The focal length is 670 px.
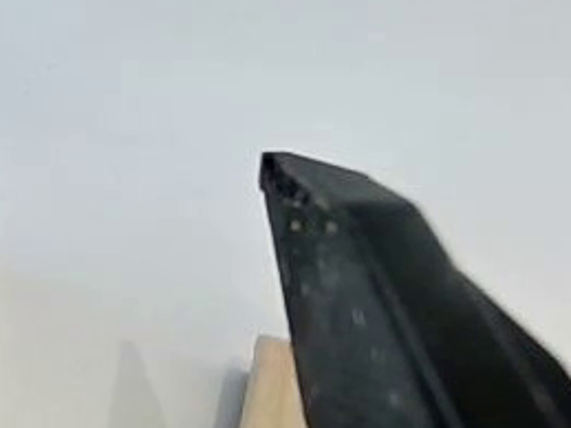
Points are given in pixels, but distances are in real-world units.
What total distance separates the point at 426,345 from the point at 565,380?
12 millimetres

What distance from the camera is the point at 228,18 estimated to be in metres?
0.294

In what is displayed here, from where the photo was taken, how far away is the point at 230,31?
0.940 ft

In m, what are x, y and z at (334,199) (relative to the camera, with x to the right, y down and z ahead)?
(0.005, -0.002, 0.080)

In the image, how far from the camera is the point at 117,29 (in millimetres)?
286

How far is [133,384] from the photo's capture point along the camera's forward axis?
0.172 m

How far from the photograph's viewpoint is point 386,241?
74 millimetres

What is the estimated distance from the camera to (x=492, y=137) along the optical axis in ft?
0.804

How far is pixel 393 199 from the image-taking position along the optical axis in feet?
0.262

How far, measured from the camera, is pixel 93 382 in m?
0.172

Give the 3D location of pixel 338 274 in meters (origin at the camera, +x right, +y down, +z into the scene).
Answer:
(0.005, 0.006, 0.077)

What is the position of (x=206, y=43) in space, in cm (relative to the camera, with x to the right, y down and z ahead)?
(-3.3, -7.3, 28.1)

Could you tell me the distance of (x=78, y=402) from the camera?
16.7cm
